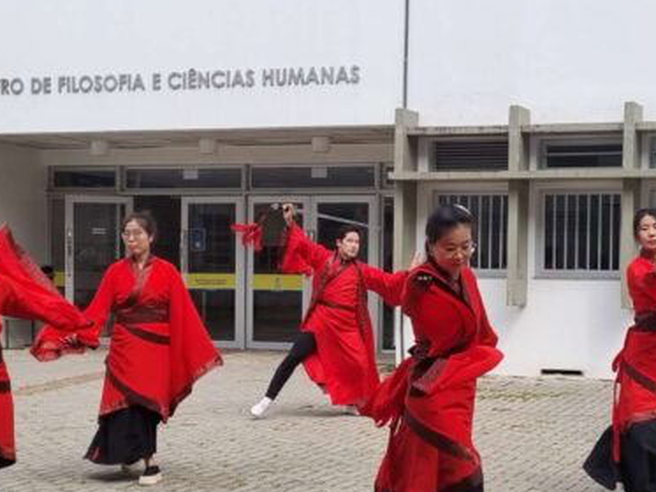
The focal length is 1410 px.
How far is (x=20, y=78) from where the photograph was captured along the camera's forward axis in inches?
712

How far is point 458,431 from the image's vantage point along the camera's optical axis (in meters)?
5.87

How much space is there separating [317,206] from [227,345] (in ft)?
7.86

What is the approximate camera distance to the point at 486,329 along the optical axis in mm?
6130

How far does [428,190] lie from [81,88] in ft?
15.1

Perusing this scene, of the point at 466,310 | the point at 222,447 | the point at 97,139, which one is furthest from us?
the point at 97,139

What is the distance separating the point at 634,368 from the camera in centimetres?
797

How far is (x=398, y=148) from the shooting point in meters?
15.9

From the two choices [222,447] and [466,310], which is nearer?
[466,310]

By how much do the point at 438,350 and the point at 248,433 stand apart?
5783mm

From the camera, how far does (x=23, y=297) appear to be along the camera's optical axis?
680 cm

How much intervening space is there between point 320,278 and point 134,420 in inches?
150

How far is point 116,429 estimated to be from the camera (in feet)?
29.0

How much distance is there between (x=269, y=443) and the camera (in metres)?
10.9

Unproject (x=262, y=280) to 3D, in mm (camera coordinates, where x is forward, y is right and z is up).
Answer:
(19498, -894, -476)

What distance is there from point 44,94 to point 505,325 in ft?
21.5

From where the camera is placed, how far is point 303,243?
10941 mm

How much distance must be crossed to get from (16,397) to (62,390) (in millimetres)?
842

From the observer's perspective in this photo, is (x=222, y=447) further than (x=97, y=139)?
No

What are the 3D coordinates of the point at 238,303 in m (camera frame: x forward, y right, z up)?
(19.68, -1.24, -0.80)

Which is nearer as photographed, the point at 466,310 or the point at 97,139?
the point at 466,310

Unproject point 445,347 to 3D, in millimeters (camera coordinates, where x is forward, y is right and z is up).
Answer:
(5973, 503, -431)

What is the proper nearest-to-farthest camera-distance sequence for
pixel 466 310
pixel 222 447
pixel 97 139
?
pixel 466 310 → pixel 222 447 → pixel 97 139
